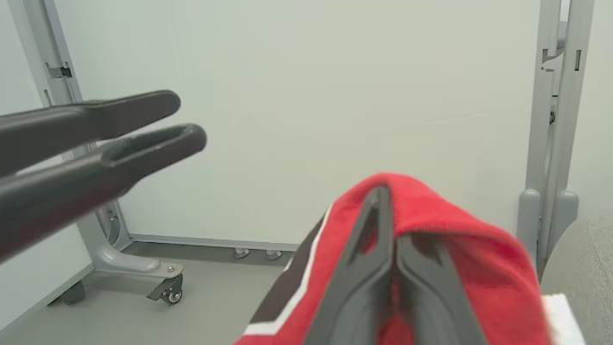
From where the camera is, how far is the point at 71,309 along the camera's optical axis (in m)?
1.038

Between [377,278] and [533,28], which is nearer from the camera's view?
[377,278]

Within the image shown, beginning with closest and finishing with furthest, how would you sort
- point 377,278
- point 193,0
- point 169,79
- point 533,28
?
1. point 377,278
2. point 533,28
3. point 193,0
4. point 169,79

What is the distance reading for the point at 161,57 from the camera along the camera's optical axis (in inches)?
36.04

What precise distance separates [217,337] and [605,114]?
831mm

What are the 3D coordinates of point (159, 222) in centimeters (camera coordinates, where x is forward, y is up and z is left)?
(110.1, -12.1, 34.9)

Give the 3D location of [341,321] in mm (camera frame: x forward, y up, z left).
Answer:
(71, -25, -6)

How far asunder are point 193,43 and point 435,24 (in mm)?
474

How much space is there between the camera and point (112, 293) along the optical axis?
1067mm

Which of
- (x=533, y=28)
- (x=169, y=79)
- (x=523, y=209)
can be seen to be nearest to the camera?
(x=533, y=28)

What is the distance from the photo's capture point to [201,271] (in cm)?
108.6

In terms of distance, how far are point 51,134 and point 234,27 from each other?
70.1cm

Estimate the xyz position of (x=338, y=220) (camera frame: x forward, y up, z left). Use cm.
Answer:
(11.6, -1.3, -0.9)

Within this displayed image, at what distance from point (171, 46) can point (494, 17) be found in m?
0.622

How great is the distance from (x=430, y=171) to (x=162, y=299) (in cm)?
65.8

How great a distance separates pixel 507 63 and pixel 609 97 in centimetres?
18.1

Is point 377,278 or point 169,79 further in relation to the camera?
point 169,79

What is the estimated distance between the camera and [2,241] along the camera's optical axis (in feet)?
0.437

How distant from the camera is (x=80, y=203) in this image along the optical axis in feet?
0.468

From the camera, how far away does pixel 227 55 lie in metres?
0.865

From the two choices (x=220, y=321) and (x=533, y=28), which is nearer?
(x=533, y=28)

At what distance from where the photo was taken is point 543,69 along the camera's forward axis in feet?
2.202

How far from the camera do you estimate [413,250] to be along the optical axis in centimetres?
8.5
